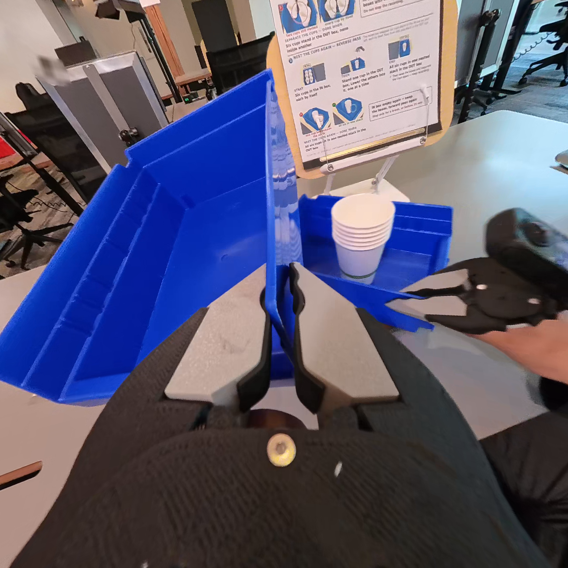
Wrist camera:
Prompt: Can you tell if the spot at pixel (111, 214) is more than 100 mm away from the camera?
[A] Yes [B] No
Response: [A] Yes

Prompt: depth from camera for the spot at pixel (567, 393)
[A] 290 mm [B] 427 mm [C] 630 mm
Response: [A] 290 mm

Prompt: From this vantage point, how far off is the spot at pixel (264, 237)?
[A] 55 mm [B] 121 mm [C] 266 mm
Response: [C] 266 mm

